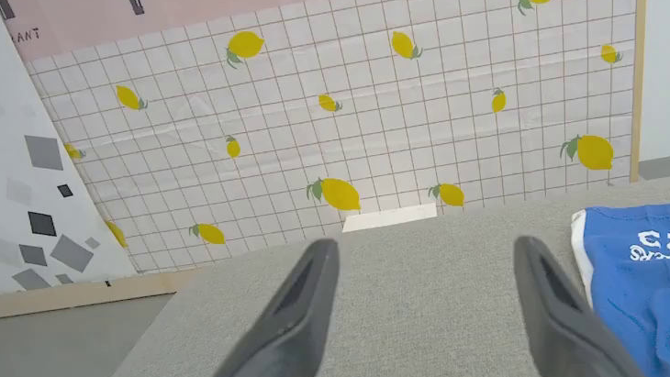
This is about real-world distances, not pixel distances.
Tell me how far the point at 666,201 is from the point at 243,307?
17.33 inches

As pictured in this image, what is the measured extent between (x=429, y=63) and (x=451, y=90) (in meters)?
0.070

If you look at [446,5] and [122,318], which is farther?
[122,318]

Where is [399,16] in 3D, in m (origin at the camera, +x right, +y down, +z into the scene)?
(0.127, -0.334, 0.880)

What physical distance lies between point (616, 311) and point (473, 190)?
751 mm

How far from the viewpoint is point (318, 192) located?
105.4 cm

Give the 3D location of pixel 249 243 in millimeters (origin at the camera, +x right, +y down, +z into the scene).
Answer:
(-207, 134, 1133)

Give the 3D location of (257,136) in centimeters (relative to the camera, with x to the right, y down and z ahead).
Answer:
(-16.4, -11.4, 101.9)

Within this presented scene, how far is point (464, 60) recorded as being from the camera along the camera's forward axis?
2.927 feet

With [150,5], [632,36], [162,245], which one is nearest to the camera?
[632,36]

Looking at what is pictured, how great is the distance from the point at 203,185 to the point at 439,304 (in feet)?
2.732

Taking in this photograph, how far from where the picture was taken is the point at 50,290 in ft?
4.207

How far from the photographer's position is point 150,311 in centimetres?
118.9

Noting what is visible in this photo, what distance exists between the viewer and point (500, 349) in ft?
0.956

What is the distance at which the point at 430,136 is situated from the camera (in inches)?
37.95

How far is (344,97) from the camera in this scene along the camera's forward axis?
95.8cm

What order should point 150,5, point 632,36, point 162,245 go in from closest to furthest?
point 632,36 → point 150,5 → point 162,245

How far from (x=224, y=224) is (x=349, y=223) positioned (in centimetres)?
30.7

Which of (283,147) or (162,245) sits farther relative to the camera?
(162,245)

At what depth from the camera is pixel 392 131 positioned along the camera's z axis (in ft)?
3.192

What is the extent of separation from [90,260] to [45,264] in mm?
129

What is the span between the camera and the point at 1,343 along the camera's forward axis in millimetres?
1268

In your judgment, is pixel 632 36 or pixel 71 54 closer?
pixel 632 36
